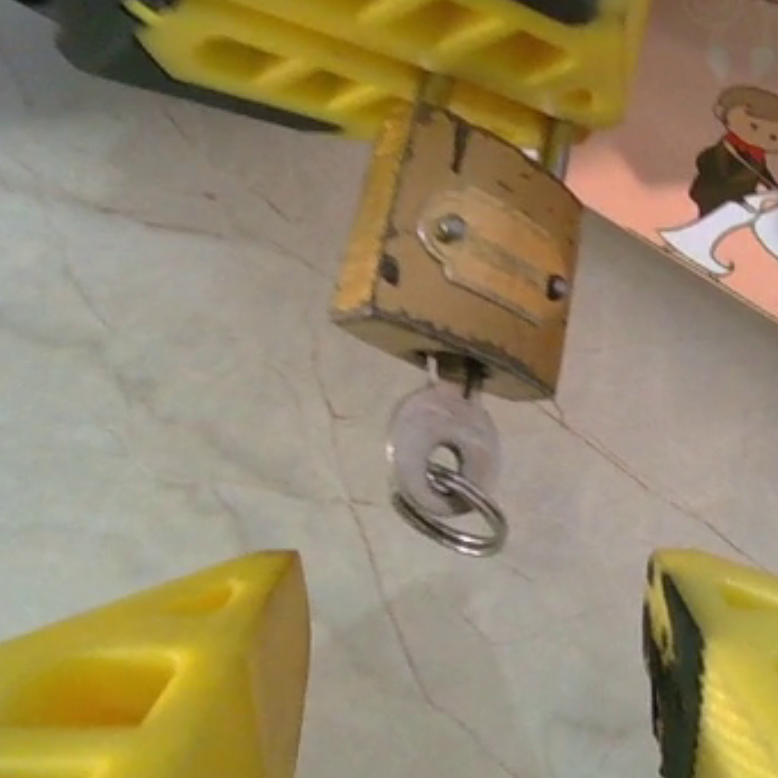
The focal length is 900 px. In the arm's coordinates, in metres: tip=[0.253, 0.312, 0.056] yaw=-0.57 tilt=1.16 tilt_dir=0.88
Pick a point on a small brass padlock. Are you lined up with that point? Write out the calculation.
Small brass padlock: pixel (457, 255)
Spot straight below the gripper: (398, 696)
Error right in the image ≈ -0.010 m (measured in the arm's xy plane; from this camera angle, the point appears right of the landing spot)
Error up in the image ≈ 0.022 m
Image right, in the arm's axes = (cos(yaw), sin(yaw)) = (cos(-0.57), sin(-0.57)) = (0.842, -0.540)
Image up, in the arm's axes = (-sin(yaw), cos(yaw)) = (0.540, 0.842)
Move = error right × image right + error up × image up = -0.010 × (0.842, -0.540) + 0.022 × (0.540, 0.842) = (0.003, 0.024) m
New position = tip + move = (0.253, 0.312) + (0.003, 0.024) = (0.256, 0.336) m
Distance to move = √(0.003² + 0.024²) = 0.024 m
Lined up (within 0.02 m)? 0.024 ≥ 0.02, so no
